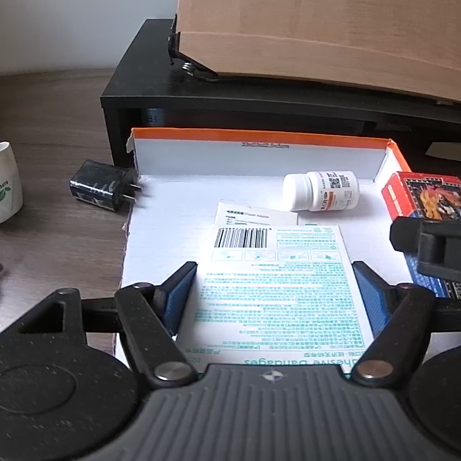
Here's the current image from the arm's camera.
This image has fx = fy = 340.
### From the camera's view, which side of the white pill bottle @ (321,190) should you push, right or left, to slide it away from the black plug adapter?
Left

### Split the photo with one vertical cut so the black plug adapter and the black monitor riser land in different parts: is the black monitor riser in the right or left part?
Right

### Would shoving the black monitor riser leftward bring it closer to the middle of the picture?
Yes

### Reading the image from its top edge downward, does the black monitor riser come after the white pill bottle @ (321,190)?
No

